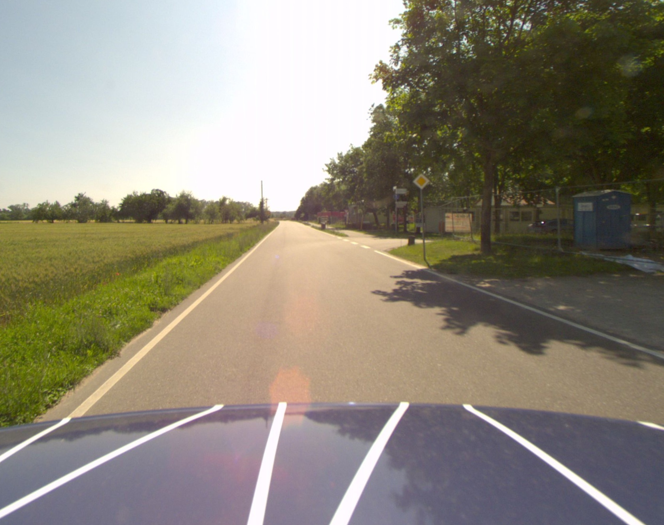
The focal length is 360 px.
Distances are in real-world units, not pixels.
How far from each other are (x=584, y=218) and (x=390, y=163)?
24127 mm

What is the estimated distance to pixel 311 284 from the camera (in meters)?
9.26

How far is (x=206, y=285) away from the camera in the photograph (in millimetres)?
8924

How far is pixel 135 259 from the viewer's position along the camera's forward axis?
10.1 m

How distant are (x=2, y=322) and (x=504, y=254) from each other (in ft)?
42.8

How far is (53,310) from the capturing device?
6080mm

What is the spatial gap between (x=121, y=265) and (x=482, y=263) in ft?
34.3

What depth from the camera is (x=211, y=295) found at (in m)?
7.94

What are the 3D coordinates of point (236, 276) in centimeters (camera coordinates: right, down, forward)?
(-290, 39, 1055)

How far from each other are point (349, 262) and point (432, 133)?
5.24m

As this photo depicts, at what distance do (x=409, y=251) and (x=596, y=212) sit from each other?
655 cm

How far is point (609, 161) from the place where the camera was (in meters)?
15.3

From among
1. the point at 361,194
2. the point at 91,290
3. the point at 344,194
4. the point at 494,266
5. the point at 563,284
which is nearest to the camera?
the point at 91,290

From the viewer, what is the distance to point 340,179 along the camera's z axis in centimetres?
5606

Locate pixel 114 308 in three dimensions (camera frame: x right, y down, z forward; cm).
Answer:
(-342, 73, 534)

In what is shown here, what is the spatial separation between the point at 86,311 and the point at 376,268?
27.9ft

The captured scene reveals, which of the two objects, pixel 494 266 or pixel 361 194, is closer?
pixel 494 266

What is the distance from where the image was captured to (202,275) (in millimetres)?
9582

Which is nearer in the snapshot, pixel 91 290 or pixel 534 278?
pixel 91 290

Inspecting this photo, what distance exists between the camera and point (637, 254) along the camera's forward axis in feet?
47.6

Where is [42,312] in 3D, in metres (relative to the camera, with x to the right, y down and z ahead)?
(-5.10, 0.89, 5.82)

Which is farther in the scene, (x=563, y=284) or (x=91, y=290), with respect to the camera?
(x=563, y=284)

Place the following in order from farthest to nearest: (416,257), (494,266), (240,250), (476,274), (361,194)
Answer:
(361,194)
(240,250)
(416,257)
(494,266)
(476,274)
